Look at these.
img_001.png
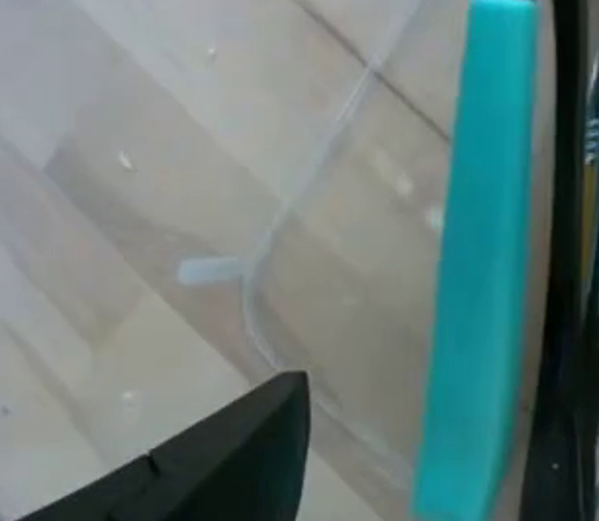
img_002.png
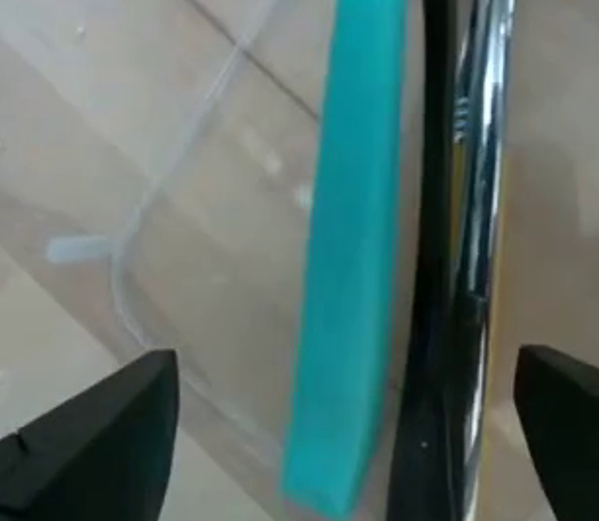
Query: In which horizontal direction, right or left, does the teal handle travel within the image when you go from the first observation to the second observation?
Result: Left.
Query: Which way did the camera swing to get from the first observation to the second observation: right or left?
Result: Right.
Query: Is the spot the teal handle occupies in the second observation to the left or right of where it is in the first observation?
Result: Left.
